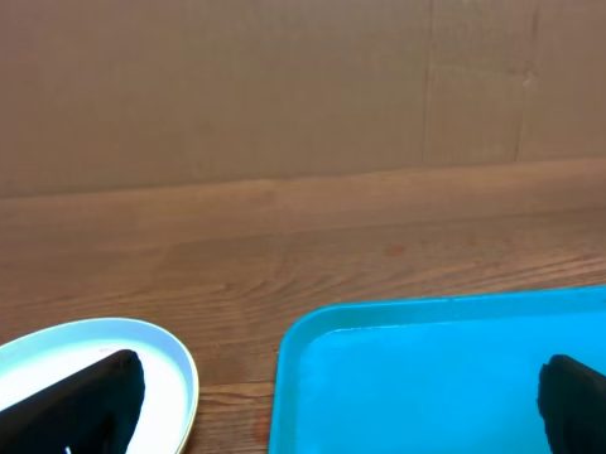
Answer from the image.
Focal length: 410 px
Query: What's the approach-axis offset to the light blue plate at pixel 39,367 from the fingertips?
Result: 5.9 inches.
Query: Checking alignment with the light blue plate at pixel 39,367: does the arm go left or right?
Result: Left.
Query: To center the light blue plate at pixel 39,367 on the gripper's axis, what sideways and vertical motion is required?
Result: Left by 8.7 inches, down by 5.9 inches.
